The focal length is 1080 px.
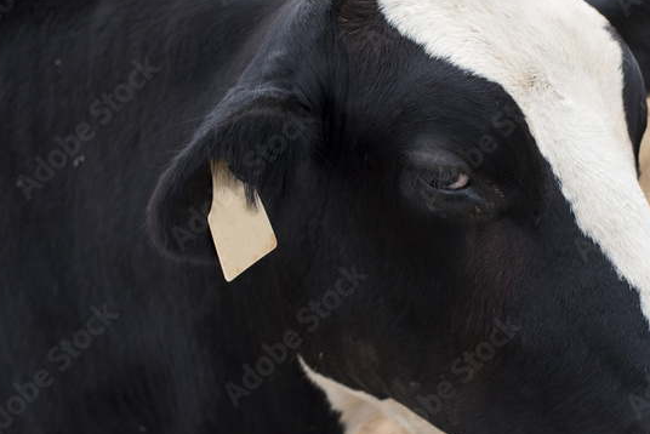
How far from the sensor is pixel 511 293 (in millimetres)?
1650

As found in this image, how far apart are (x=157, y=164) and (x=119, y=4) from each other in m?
0.39

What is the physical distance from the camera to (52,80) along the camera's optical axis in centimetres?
213

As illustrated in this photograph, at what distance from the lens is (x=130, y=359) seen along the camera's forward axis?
6.78ft

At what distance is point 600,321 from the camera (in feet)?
5.22

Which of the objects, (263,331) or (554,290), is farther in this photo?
(263,331)

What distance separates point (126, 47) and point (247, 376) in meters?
0.68

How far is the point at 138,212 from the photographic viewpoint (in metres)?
2.01

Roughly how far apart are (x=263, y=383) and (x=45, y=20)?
854mm

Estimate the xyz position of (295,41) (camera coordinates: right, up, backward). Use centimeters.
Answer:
(-5, 28, -174)

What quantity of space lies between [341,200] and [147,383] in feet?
1.93

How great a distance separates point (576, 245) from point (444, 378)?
35 cm

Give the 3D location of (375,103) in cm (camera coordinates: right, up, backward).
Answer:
(8, 18, -168)

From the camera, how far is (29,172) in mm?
2094

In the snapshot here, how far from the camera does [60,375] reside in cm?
205

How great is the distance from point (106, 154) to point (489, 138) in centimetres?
82

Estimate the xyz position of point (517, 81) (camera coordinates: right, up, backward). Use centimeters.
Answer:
(29, 20, -162)

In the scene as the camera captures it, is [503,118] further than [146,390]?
No

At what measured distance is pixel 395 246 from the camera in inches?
68.0

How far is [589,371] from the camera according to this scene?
1.63 m

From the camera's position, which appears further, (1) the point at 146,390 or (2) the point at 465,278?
(1) the point at 146,390
